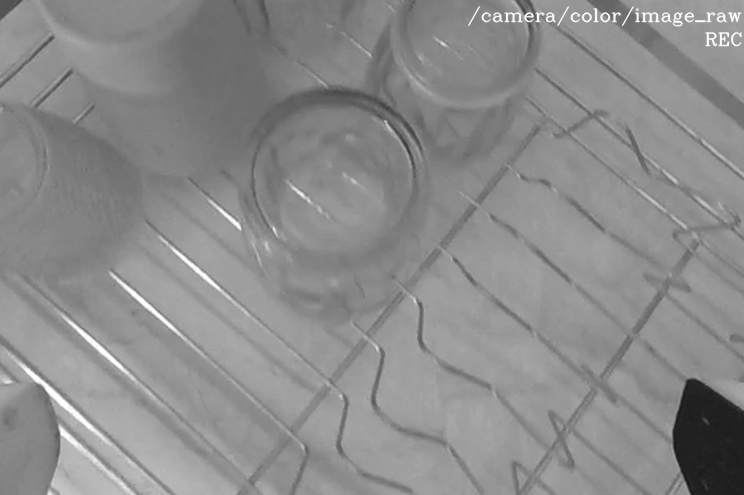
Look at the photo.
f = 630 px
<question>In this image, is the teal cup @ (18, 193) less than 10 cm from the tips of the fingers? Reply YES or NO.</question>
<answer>NO</answer>
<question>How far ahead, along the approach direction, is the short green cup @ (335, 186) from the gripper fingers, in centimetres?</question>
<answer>Depth-wise, along the approach, the short green cup @ (335, 186) lies in front of the fingers by 10.4 cm.</answer>
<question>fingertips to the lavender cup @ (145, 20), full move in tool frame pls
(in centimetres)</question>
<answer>Using the gripper's own axes, the move from the fingertips to the lavender cup @ (145, 20) is 7.3 cm left, 2.9 cm up and 14.2 cm forward.</answer>
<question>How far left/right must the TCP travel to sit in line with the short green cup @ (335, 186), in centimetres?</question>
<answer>The horizontal offset in the image from the tool tip to the short green cup @ (335, 186) is 0.9 cm left.</answer>
